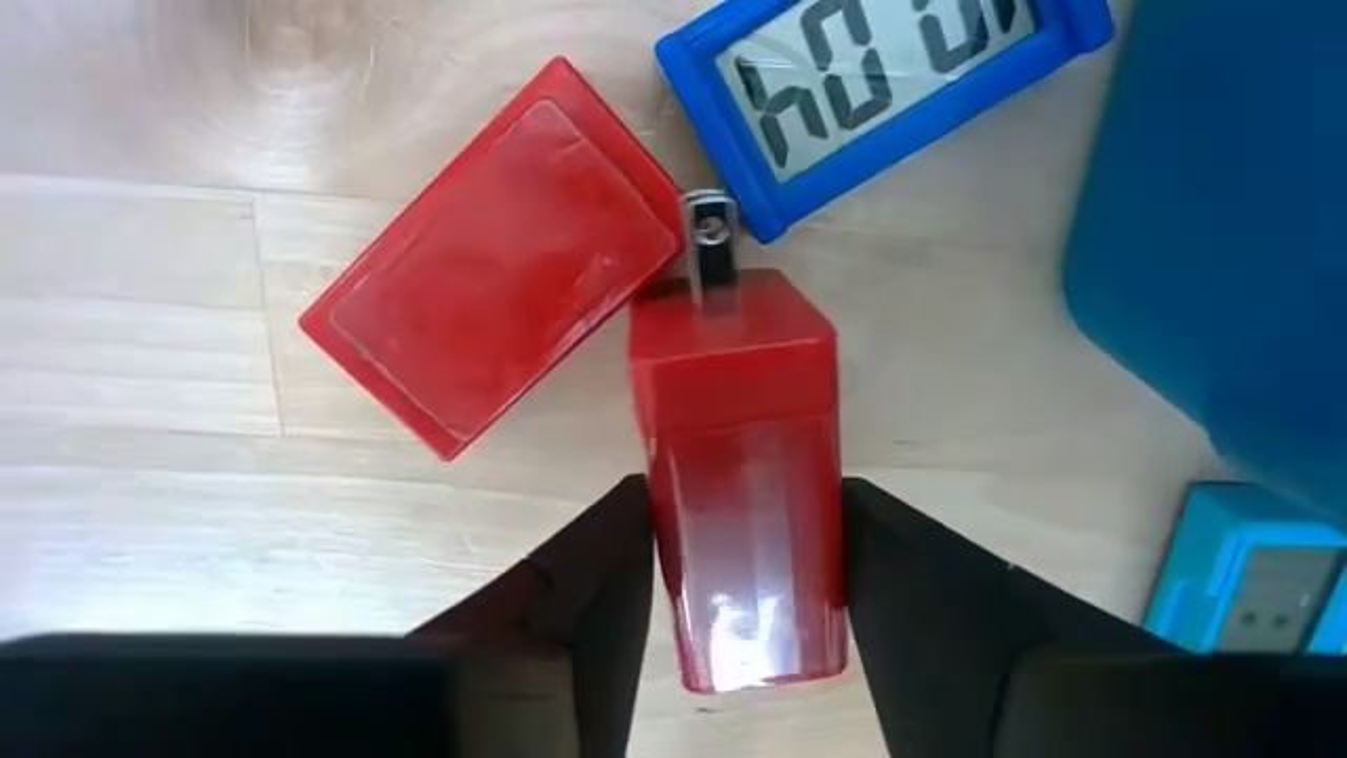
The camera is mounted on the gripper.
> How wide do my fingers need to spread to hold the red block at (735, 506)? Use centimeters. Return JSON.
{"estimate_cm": 2.6}
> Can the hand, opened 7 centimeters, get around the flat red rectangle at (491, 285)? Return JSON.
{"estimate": true}
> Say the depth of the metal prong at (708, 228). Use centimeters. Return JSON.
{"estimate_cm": 10.9}
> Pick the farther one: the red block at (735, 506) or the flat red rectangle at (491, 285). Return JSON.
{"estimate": "flat red rectangle"}
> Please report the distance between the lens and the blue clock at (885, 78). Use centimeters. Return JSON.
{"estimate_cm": 10.9}
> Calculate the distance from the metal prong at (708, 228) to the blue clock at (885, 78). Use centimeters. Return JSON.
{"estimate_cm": 3.7}
